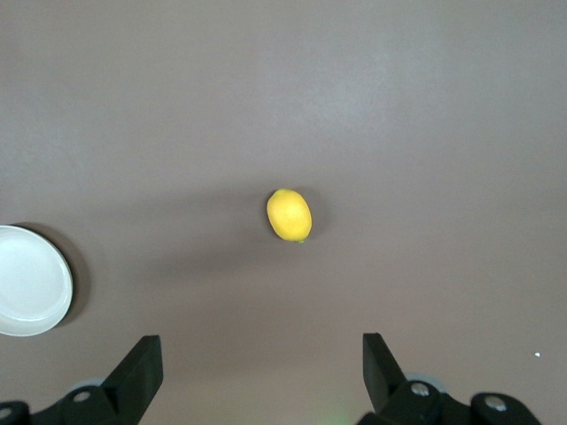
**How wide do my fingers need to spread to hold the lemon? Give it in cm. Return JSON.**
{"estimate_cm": 6.5}

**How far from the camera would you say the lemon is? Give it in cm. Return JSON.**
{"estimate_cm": 51.2}

